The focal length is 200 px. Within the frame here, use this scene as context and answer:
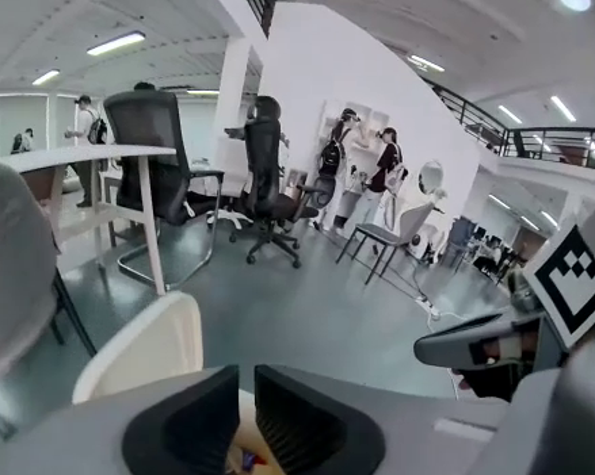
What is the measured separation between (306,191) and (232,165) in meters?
1.142

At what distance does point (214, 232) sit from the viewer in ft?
4.407

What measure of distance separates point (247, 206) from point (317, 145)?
2.319 metres

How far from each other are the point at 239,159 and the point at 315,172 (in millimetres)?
1295

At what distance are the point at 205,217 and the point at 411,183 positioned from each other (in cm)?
325.3

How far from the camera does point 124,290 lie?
0.848m

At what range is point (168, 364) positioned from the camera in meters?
0.194

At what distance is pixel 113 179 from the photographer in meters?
1.323

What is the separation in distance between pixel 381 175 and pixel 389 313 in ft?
5.944

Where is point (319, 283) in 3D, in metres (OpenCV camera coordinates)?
(0.174, 0.351, 1.590)

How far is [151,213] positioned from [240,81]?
2646mm

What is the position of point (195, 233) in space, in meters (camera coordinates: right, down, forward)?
(-0.944, -0.056, 1.774)

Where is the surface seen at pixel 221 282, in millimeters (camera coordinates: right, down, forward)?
(-477, 283, 1222)

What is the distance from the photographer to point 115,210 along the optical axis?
2.430ft

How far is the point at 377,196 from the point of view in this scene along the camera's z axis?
2.767 m

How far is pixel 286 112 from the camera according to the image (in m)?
3.224

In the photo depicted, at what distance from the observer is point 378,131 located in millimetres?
3146

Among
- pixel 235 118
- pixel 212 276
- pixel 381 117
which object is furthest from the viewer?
pixel 381 117

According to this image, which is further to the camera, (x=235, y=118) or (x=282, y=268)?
(x=235, y=118)

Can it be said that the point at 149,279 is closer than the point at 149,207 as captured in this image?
No

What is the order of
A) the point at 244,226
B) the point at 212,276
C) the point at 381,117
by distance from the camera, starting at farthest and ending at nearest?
the point at 381,117
the point at 244,226
the point at 212,276

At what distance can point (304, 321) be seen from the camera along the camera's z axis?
44.66 inches
